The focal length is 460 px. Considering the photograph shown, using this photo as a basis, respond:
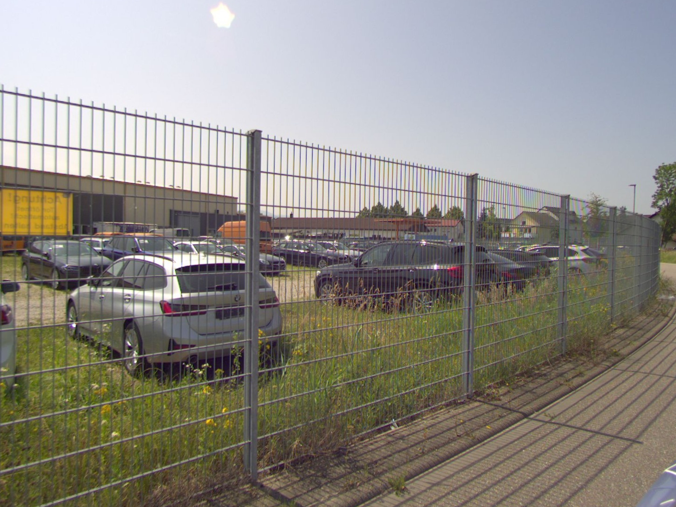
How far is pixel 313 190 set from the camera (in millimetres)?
2982

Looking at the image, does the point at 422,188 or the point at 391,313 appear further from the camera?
the point at 391,313

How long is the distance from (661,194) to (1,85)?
99.4 metres

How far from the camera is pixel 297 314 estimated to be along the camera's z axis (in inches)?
418

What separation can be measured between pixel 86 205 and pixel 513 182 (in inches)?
165

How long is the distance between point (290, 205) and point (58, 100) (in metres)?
1.40

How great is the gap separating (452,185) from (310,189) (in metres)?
1.64

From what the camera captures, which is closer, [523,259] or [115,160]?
[115,160]

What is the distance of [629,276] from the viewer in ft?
29.7

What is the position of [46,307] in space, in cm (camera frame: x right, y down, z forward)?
(-683, 122, 1045)

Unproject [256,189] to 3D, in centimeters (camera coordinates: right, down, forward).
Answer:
(-49, -37, 274)

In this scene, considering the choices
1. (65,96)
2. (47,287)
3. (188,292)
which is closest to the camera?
(65,96)

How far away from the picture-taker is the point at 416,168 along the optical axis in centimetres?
392

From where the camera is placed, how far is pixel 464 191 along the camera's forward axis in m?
4.33

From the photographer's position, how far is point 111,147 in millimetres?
2176

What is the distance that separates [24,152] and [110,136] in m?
0.38

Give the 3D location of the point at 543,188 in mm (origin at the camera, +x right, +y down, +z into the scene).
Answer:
(2430, -748, 5660)

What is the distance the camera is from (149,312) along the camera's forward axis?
17.1 feet

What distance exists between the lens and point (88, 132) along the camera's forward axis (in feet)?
6.88

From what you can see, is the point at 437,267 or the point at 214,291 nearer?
the point at 437,267

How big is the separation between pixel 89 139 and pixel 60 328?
22.7 feet

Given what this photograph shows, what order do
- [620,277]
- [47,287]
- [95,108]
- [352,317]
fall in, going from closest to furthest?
[95,108]
[620,277]
[352,317]
[47,287]

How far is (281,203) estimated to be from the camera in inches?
112
